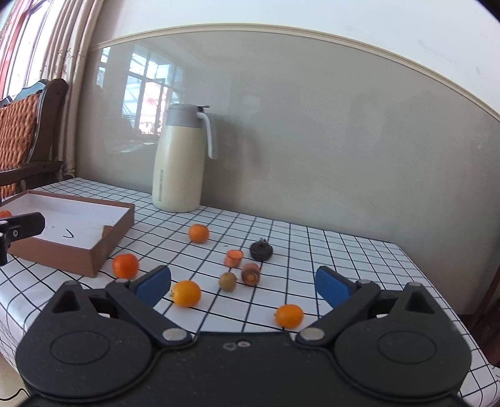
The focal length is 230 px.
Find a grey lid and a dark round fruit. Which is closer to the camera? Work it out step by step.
Grey lid: at (181, 115), depth ~ 51.6 cm
Dark round fruit: at (261, 250), depth ~ 41.0 cm
Comparison: 41.0 < 51.6
Answer: dark round fruit
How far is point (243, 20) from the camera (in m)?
0.544
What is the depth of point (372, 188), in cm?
59.5
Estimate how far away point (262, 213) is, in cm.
67.6
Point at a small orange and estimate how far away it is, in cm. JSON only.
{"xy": [289, 315], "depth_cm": 25.0}
